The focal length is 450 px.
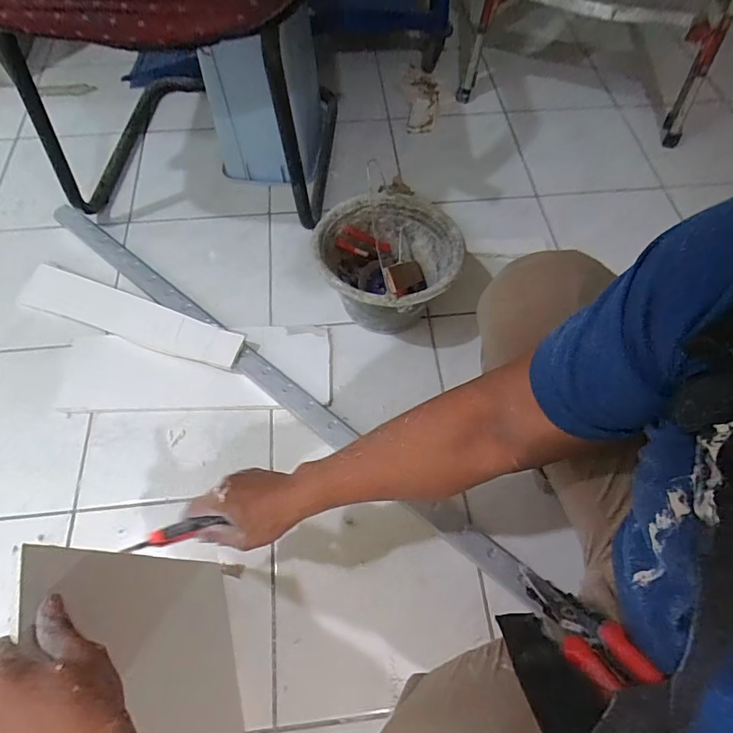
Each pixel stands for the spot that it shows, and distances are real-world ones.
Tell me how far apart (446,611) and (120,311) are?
73.7 centimetres

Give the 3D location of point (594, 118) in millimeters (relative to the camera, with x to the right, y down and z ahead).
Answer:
(593, -645, 1175)

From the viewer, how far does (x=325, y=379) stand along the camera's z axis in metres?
0.783

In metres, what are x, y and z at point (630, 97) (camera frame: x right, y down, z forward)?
(0.698, -0.711, 1.194)

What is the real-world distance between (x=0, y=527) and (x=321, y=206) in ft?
2.972

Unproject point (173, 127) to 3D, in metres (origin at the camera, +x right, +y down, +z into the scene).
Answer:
(-0.464, -0.575, 1.086)

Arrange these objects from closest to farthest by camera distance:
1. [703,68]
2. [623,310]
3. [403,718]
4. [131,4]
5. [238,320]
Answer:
[623,310]
[403,718]
[131,4]
[238,320]
[703,68]

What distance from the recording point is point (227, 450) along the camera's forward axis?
0.740m

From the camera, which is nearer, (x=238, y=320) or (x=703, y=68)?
(x=238, y=320)

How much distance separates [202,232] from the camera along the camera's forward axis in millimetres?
928

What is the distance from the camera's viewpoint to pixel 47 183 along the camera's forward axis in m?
0.930

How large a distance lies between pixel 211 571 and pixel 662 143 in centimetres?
136.1

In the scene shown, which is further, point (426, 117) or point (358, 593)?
point (426, 117)

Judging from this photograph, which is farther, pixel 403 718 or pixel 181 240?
pixel 181 240

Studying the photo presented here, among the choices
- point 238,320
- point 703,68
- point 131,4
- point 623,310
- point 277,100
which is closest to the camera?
point 623,310

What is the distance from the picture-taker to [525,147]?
1113 mm

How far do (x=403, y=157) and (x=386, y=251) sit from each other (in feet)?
1.395

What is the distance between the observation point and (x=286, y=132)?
752 millimetres

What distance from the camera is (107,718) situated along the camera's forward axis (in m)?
0.291

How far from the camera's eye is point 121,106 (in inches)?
43.50

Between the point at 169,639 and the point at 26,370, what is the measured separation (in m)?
0.524

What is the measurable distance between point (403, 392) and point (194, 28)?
0.589 meters

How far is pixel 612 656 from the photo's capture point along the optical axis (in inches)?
13.40
